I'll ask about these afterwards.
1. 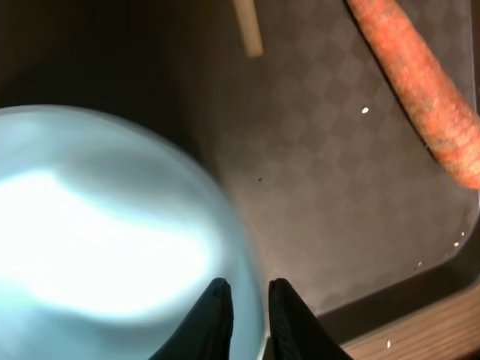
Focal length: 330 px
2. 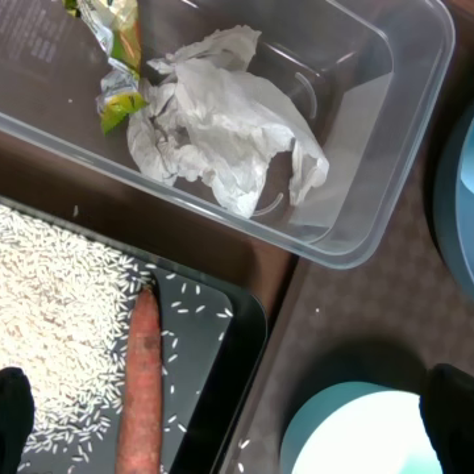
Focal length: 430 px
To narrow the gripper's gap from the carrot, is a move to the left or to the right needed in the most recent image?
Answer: left
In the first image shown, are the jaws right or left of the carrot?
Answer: left
